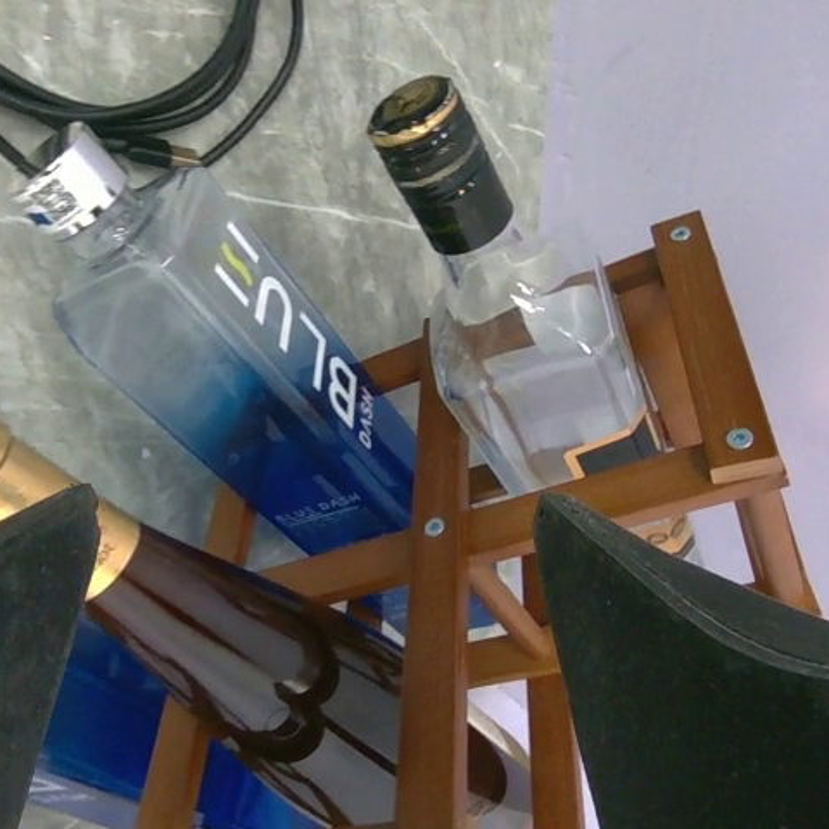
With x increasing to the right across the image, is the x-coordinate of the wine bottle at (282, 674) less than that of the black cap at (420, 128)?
yes
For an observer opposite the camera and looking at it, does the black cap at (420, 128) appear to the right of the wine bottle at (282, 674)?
no
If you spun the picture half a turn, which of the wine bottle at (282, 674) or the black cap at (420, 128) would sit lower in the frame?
the black cap
